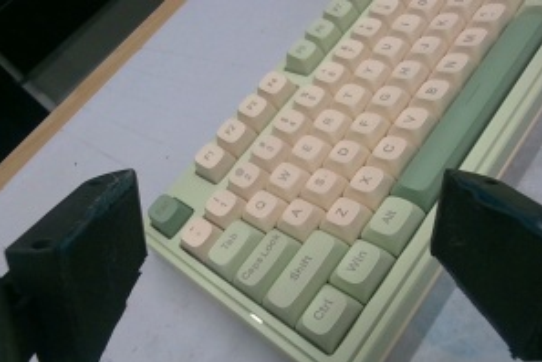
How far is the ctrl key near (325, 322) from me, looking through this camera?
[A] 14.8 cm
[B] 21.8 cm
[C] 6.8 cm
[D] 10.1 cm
A
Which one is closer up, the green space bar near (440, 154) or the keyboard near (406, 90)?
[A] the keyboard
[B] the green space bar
B
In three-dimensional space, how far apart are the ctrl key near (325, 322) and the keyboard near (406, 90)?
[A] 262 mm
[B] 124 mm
B
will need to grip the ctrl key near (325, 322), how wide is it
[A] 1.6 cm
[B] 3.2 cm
A
